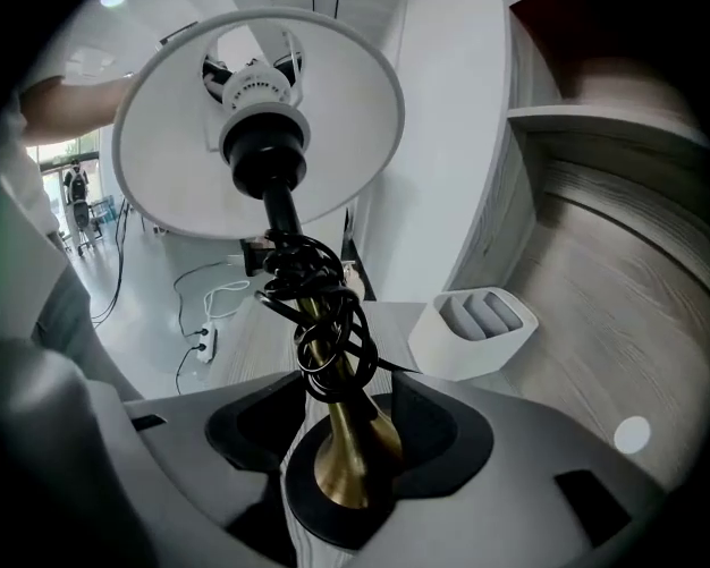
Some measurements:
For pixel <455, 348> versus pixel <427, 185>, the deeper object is pixel <427, 185>.
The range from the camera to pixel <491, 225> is 18 cm.
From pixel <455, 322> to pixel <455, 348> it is 5 cm.
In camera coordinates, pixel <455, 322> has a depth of 21 cm.
